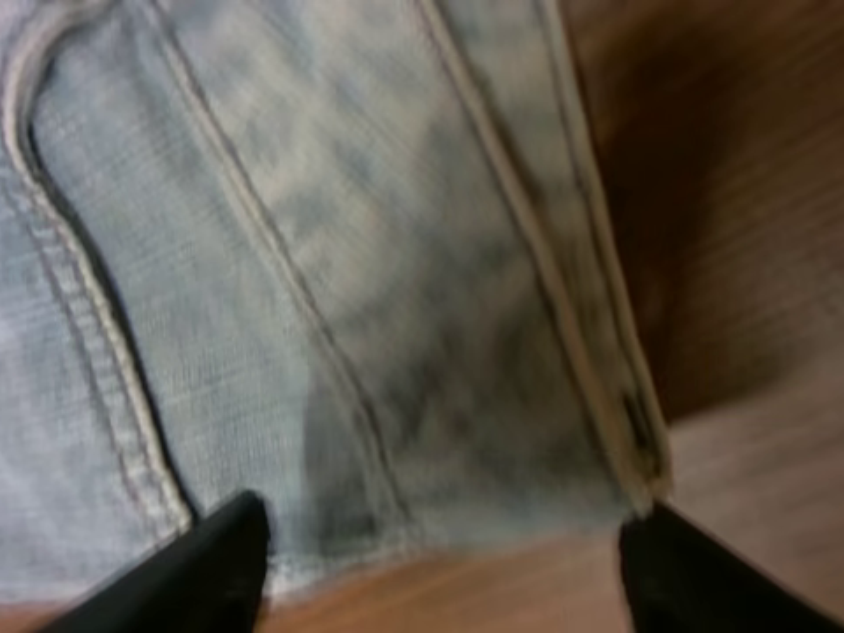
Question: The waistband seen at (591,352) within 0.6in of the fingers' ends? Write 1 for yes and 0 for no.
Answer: 0

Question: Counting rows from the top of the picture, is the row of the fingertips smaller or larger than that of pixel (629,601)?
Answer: smaller

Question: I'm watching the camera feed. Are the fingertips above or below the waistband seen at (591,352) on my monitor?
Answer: below

